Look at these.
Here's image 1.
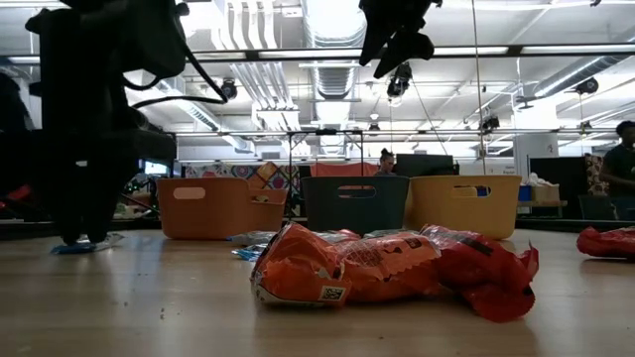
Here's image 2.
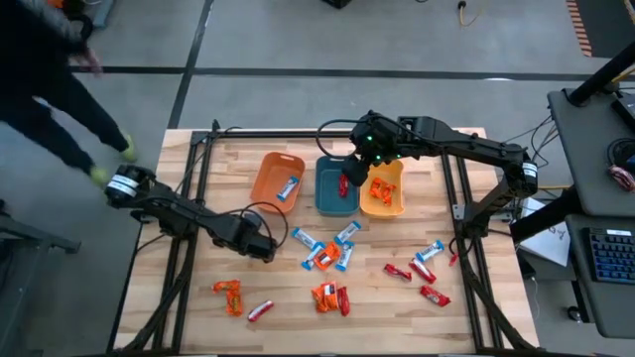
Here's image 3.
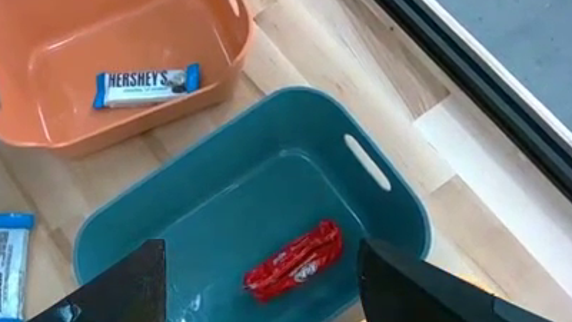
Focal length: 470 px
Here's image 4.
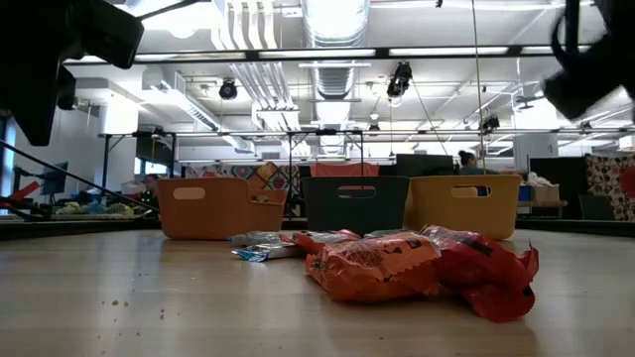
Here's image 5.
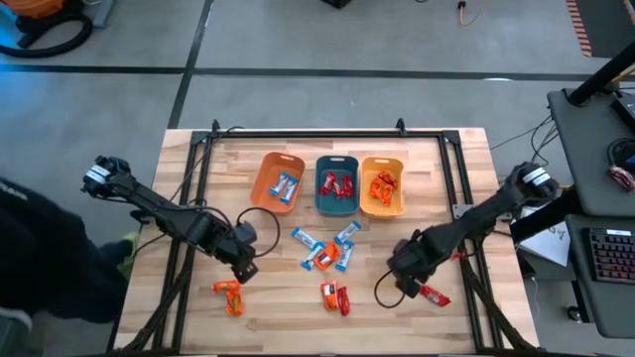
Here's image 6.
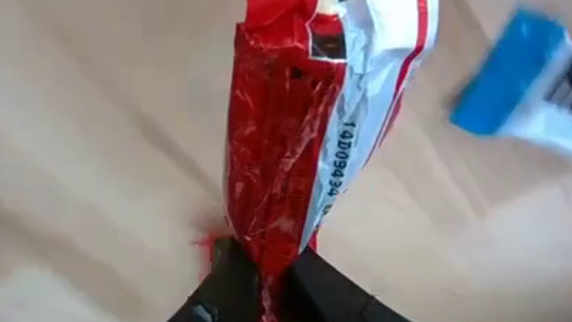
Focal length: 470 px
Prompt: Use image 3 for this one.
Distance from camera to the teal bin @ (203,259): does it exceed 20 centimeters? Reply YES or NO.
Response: YES.

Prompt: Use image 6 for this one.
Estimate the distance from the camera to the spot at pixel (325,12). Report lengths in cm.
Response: About 6.8 centimeters.

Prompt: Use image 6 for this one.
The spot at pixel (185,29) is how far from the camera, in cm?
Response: Depth: 13.5 centimeters.

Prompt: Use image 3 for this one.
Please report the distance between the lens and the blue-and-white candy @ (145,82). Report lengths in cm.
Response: Roughly 38.8 centimeters from the viewpoint.

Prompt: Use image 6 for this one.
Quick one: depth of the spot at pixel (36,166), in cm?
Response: The camera is 15.8 centimeters from the spot at pixel (36,166).

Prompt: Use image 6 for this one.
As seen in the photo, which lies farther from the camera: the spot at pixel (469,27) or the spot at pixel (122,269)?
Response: The spot at pixel (122,269), I'd say.

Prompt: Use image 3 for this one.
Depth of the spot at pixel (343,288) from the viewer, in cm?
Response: Close to 34.5 centimeters.

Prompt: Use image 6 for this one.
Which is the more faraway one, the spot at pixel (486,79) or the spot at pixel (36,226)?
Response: the spot at pixel (36,226)

